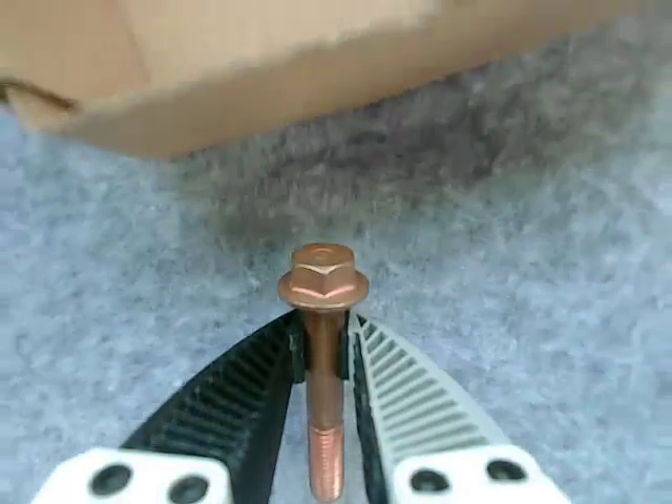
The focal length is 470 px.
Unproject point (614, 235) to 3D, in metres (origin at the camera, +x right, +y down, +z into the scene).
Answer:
(0.079, -0.005, 0.134)

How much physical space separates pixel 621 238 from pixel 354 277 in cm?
8.2

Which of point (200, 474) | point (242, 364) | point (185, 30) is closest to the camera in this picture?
point (200, 474)

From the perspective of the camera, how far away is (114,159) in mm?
137

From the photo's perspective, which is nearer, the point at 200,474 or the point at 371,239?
the point at 200,474

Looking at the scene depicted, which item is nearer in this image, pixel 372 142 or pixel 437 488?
pixel 437 488

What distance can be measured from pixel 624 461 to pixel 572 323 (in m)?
0.044

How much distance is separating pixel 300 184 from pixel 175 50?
5.1cm

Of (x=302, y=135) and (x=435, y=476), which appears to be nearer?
(x=435, y=476)

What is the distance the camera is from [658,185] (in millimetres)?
133

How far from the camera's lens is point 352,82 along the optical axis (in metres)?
0.105

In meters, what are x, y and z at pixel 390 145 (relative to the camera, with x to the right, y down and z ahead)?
(0.015, -0.030, 0.134)

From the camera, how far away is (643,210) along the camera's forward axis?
13.4cm

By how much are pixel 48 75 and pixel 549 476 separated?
16.0 cm

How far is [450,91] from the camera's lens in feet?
0.435

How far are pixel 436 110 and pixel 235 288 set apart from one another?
76mm

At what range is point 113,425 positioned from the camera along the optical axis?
141mm

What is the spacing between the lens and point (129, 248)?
13.8cm

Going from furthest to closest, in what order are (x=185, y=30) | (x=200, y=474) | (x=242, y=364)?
1. (x=185, y=30)
2. (x=242, y=364)
3. (x=200, y=474)

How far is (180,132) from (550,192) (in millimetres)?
100

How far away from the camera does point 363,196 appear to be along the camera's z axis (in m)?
0.135

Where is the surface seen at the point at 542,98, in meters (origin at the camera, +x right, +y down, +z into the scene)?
(0.057, -0.043, 0.132)

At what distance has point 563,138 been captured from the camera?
0.435 ft
